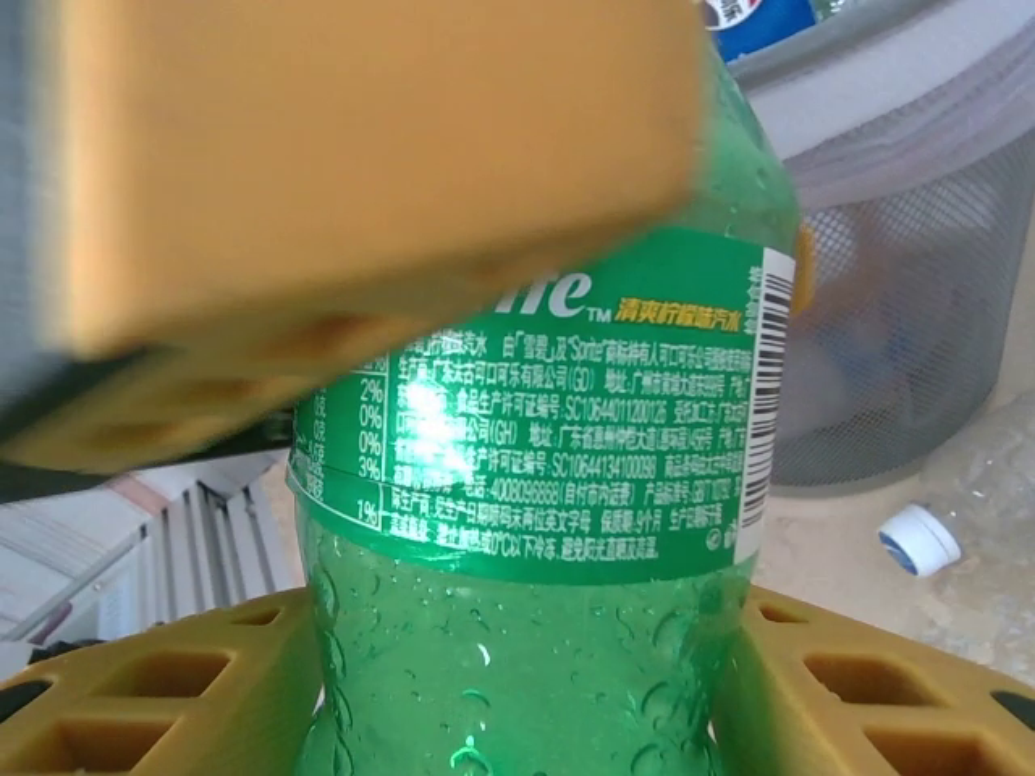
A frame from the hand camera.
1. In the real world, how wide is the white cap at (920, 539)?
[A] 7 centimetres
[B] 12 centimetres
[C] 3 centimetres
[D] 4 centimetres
[C] 3 centimetres
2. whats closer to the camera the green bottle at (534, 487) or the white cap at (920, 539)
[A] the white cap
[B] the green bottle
[B] the green bottle
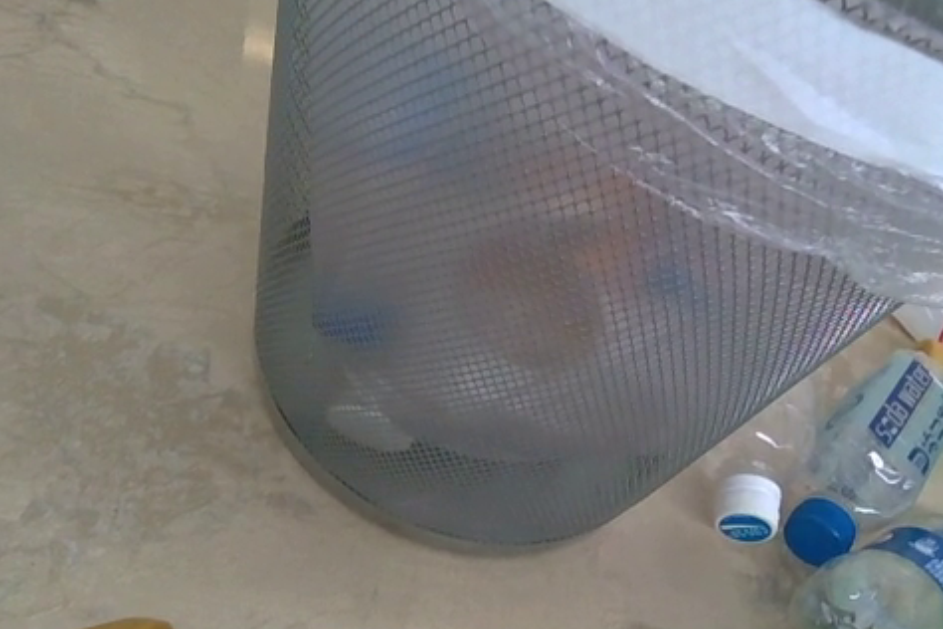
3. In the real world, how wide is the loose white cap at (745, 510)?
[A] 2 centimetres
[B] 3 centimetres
[B] 3 centimetres
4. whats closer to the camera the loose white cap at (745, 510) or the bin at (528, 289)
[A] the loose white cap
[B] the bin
[B] the bin
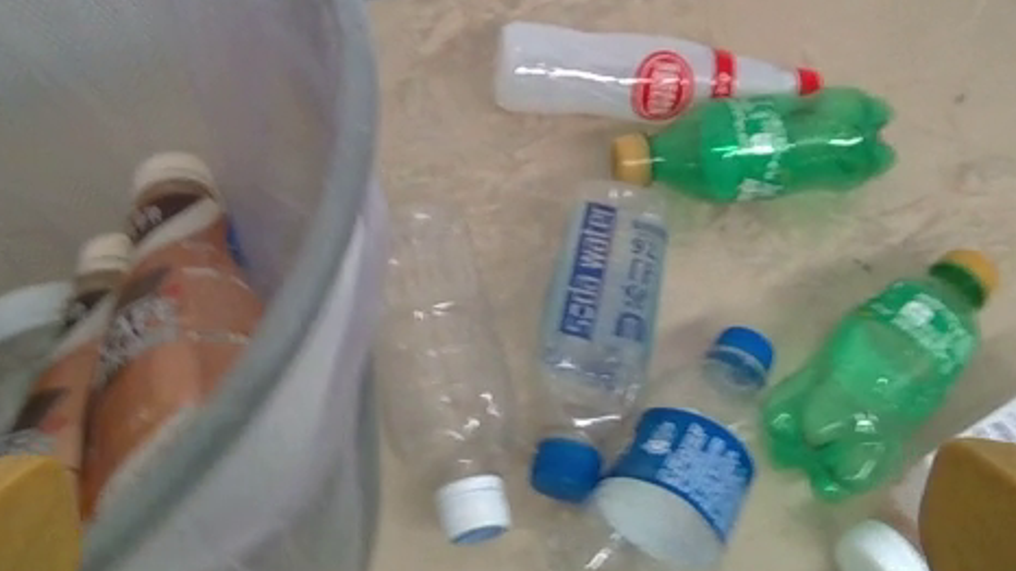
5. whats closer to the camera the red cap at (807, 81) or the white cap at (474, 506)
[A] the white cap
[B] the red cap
[A] the white cap
